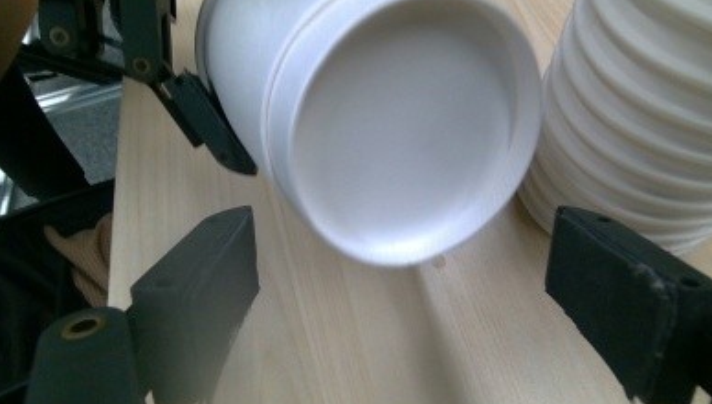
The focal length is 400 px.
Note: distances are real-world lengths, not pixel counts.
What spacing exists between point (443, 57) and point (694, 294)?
60mm

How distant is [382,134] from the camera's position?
0.285 feet

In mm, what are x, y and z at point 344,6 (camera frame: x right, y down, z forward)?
(-2, -35, 71)

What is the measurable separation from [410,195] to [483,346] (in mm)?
94

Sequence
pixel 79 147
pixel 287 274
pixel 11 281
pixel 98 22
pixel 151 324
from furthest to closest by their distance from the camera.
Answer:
1. pixel 79 147
2. pixel 11 281
3. pixel 287 274
4. pixel 98 22
5. pixel 151 324

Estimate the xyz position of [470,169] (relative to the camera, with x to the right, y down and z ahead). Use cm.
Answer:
(2.9, -0.8, 9.8)

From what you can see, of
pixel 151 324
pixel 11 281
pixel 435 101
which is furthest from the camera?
pixel 11 281

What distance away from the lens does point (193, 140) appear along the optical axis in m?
0.13

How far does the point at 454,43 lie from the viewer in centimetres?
8.1

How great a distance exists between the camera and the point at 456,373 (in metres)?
0.15

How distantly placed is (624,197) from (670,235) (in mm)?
31

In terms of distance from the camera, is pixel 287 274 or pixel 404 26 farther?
pixel 287 274

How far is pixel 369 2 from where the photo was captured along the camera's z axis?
2.70 inches

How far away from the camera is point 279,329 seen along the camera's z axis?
169 mm

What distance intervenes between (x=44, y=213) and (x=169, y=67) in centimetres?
33.3

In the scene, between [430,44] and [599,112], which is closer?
[430,44]

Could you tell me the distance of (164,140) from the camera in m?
0.23

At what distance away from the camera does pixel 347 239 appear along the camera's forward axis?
0.301 feet

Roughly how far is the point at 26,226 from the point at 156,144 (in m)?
0.19

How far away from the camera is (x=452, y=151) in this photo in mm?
94

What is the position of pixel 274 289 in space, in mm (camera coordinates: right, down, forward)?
(-36, 39, 179)

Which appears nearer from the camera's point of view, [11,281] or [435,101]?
[435,101]
